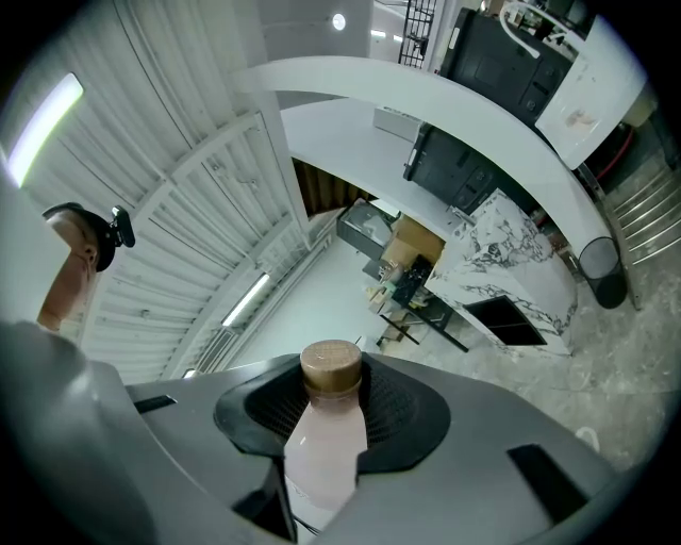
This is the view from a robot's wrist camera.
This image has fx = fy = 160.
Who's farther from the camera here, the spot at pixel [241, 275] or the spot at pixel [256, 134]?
Probably the spot at pixel [241, 275].
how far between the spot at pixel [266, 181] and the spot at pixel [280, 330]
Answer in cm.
Best guess: 304 cm.
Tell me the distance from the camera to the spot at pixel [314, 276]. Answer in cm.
390 cm, roughly.
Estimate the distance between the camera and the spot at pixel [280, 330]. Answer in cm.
Around 348 cm.
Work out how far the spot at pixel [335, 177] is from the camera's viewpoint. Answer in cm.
I'd say 243 cm.
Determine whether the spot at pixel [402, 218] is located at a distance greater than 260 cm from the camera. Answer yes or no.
no
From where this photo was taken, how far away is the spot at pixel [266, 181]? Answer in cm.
Roughly 188 cm.
